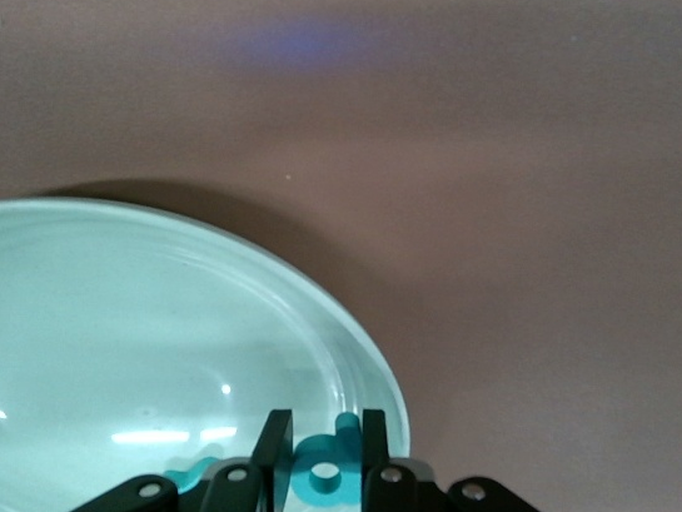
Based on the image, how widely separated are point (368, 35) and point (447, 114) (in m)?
0.03

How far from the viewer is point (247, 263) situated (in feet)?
0.48

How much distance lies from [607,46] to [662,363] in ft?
0.41

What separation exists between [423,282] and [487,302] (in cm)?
2.5

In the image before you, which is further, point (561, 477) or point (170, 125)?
point (561, 477)

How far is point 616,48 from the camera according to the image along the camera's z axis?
129mm

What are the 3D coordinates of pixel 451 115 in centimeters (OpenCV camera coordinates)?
(3.1, -4.0, 13.7)

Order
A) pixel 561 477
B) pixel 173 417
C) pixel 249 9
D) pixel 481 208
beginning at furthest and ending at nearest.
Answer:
pixel 561 477
pixel 173 417
pixel 481 208
pixel 249 9

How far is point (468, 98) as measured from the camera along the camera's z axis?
135 millimetres

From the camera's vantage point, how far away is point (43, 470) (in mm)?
199

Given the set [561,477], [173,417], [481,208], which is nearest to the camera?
[481,208]

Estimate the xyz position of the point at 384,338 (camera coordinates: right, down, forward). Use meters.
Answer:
(0.016, 0.030, 0.174)

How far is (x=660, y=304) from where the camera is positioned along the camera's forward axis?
6.68 inches

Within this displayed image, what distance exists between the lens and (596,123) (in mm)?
138

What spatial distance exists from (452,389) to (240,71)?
0.14 metres

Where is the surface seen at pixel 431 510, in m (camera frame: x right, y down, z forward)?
(0.021, 0.059, 0.109)

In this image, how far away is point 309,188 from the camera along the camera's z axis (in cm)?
14.7

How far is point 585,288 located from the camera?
0.17 metres

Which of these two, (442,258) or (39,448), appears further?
(39,448)

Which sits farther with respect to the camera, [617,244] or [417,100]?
[617,244]

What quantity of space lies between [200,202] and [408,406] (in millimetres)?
111

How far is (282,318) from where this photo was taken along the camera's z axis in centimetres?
16.1

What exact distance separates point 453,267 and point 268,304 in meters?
0.06
